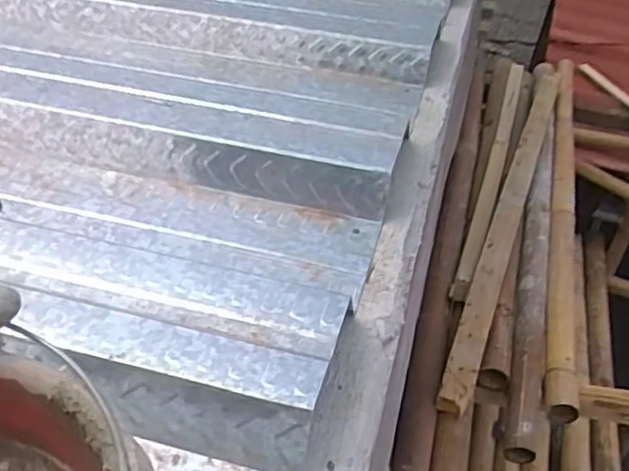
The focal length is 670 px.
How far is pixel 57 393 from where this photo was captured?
0.995 feet

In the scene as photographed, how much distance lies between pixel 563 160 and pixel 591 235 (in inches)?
27.48

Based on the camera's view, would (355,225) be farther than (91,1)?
No

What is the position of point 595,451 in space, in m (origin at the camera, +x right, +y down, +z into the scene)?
(0.690, 0.531, 1.638)

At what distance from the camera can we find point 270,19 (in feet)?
3.38

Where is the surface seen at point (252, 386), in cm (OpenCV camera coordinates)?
(-4.7, 11.3, 49.9)

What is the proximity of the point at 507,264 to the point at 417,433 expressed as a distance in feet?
1.44

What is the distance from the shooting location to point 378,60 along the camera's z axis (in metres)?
0.97

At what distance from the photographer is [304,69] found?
0.98m

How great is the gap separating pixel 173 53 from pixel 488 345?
0.74 metres

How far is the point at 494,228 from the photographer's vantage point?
4.624 ft

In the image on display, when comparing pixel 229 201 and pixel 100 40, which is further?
pixel 100 40

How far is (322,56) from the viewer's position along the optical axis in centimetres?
97.8

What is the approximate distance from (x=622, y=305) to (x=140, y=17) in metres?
1.95

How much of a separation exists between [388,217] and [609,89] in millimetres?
1615

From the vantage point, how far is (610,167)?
206.7 centimetres

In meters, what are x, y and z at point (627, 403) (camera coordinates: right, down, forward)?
(0.563, 0.303, 1.200)

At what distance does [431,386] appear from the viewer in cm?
114.5

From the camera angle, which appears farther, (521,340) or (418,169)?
(521,340)

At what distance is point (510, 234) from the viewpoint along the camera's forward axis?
4.652ft

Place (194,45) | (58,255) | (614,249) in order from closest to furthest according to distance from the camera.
(58,255)
(194,45)
(614,249)

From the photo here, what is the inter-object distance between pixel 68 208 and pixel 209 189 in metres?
0.15

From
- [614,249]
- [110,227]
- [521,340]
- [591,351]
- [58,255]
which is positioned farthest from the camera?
[614,249]
